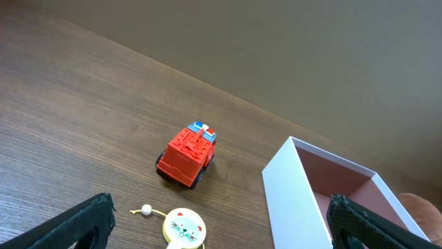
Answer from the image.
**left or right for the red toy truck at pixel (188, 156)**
left

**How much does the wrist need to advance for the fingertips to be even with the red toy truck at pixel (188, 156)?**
15.3 centimeters

